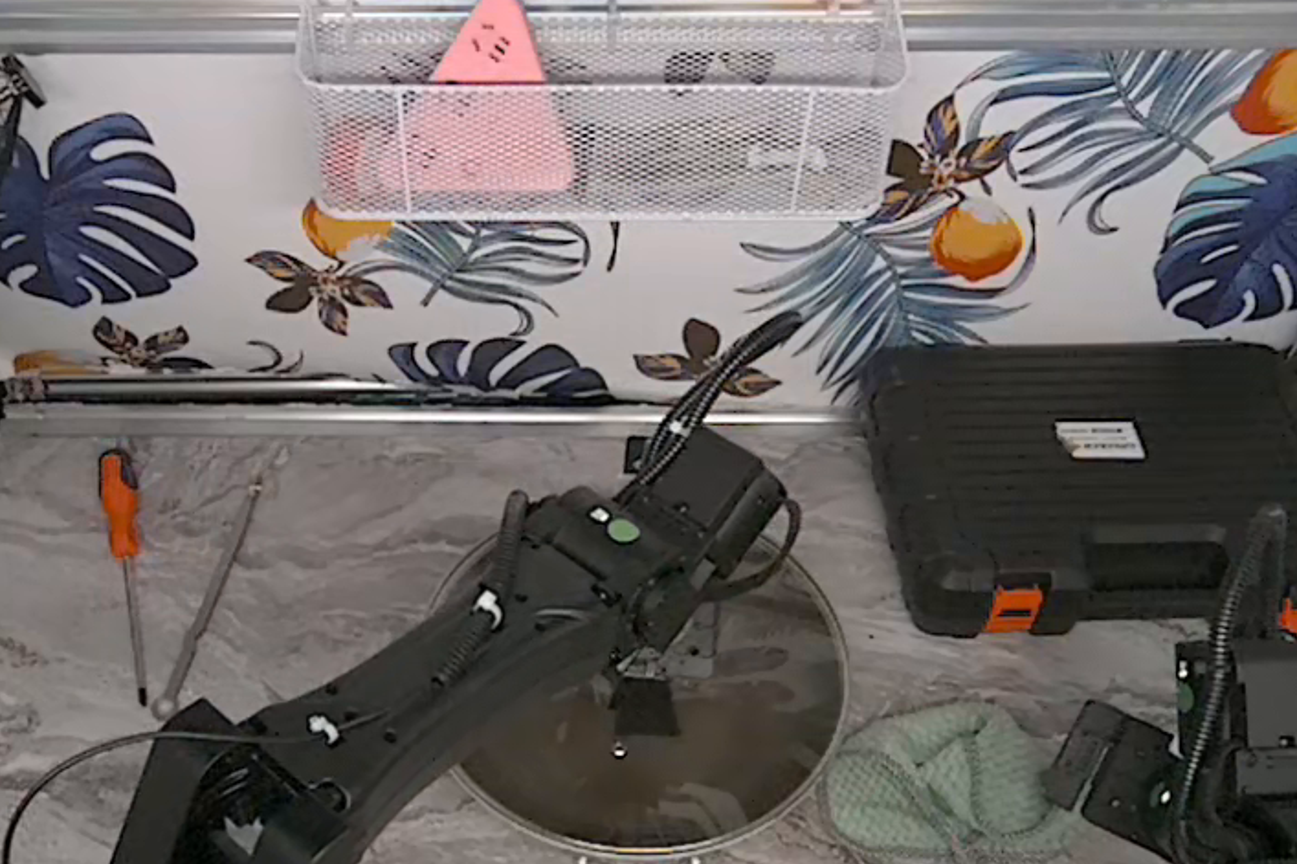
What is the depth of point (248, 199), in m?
1.101
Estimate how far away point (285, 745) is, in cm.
54.4
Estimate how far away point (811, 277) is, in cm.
115.5
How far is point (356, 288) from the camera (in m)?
1.177
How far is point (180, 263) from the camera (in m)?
1.154
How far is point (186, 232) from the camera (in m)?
1.128
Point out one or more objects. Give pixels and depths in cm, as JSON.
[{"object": "orange handled screwdriver", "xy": [118, 488], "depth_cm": 116.8}, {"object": "pink triangular object", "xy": [488, 98], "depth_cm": 94.2}, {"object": "white mesh shelf basket", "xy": [791, 96], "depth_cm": 86.5}, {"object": "black tool case", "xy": [1239, 452], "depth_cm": 112.6}]
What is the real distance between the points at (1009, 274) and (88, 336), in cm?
82.0
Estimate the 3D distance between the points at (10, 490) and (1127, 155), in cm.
96.0
